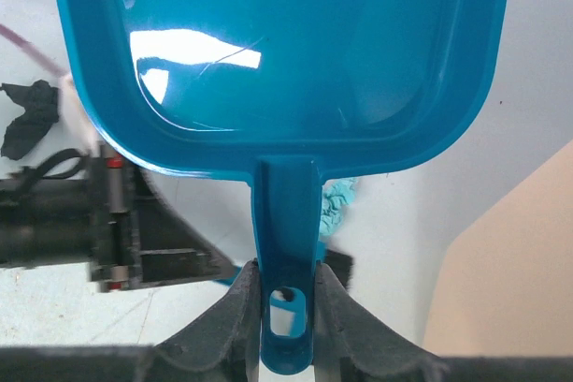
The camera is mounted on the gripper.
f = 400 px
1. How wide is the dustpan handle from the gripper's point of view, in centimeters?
Approx. 1.8 centimetres.
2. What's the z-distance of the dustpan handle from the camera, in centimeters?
Approx. 12.4 centimetres.
